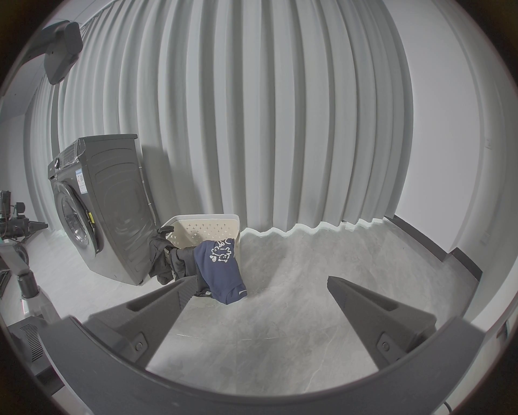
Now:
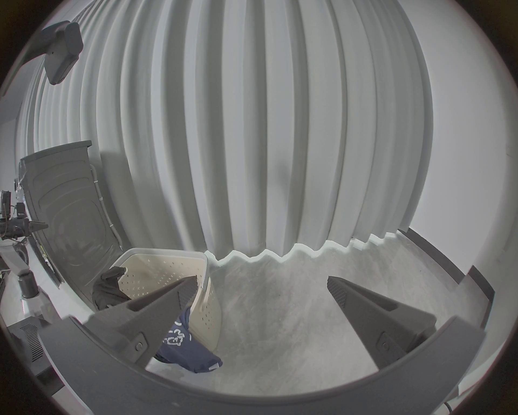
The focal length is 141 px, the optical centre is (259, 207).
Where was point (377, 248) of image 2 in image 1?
[366, 230]
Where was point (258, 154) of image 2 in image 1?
[269, 152]
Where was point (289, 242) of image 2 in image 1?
[291, 221]
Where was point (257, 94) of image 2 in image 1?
[269, 110]
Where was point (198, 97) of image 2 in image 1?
[228, 110]
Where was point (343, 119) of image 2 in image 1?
[331, 127]
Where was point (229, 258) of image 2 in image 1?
[243, 233]
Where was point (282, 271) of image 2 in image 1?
[286, 242]
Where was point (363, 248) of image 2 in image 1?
[353, 229]
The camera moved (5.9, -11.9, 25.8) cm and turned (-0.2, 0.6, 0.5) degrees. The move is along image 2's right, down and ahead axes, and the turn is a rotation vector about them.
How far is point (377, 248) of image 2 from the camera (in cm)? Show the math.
In image 1: (366, 230)
Lens distortion: too large to triangulate
Depth by eye ≈ 85.8 cm
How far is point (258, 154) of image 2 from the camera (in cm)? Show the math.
In image 1: (269, 152)
Lens distortion: small
Corrected for the turn = (269, 152) rotated by (0.2, -0.6, -0.5) degrees = (267, 151)
Shift in x = 267 − 258 = 9 px, too small to triangulate
Depth by eye ≈ 64.8 cm
